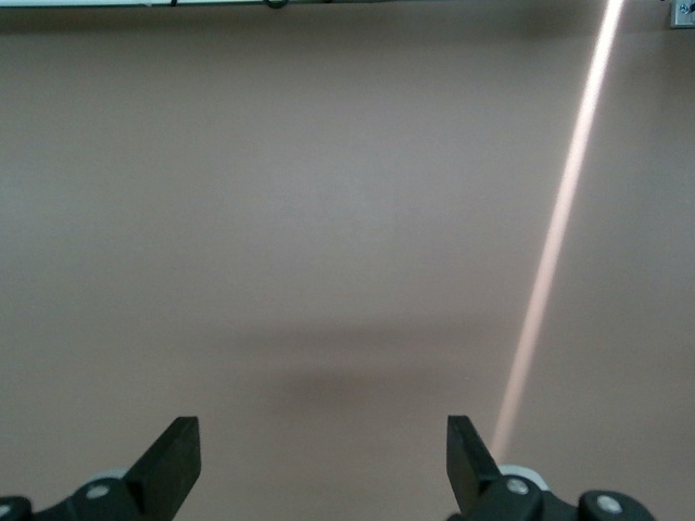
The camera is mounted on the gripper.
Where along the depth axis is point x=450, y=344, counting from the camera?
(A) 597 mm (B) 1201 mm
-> (A)
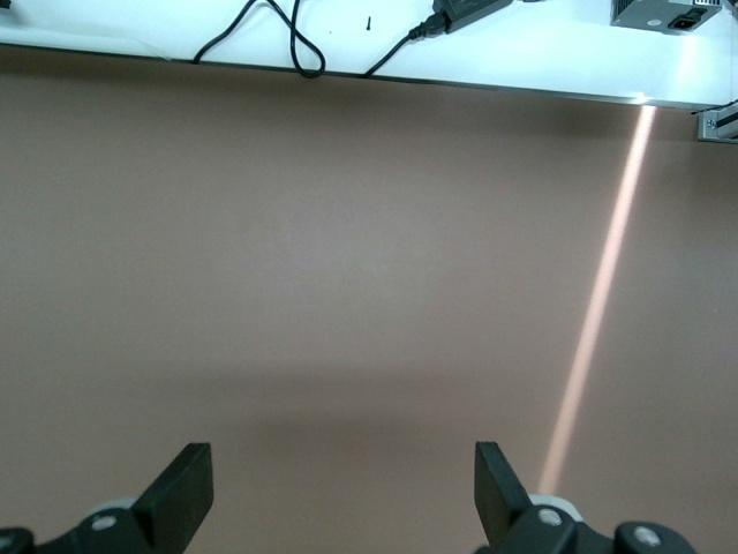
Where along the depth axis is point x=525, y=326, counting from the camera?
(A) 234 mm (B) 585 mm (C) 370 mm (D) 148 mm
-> (B)
